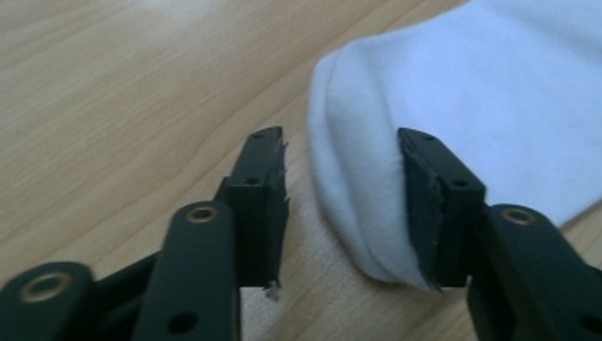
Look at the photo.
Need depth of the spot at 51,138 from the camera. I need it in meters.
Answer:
0.141 m
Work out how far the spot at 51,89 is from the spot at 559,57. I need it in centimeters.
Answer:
19.7 cm
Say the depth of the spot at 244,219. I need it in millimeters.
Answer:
79 mm
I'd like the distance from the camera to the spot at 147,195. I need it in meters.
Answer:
0.127 m
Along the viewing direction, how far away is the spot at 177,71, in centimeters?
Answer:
14.8 cm
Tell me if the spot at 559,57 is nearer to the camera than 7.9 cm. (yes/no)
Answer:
no
